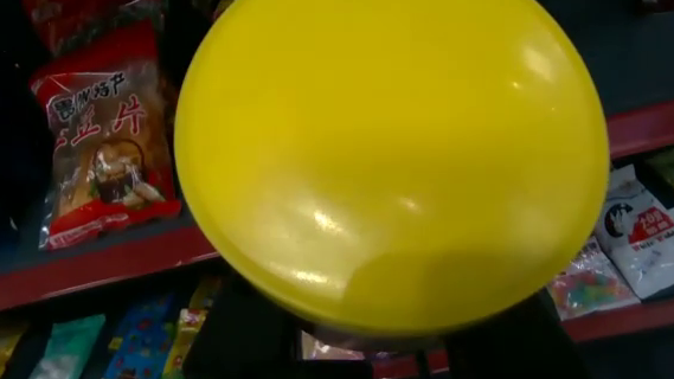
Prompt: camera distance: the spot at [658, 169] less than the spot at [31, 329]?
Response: Yes.

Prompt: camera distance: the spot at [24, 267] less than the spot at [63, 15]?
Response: Yes.

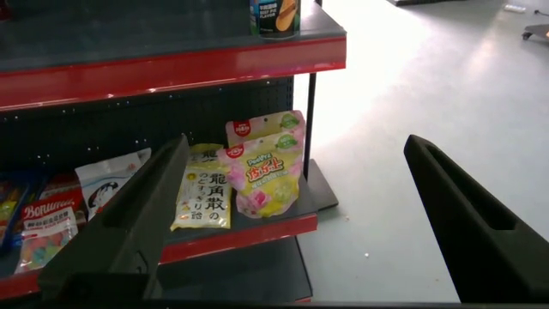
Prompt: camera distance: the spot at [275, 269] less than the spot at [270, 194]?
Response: No.

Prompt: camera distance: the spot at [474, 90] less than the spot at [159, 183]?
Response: No.

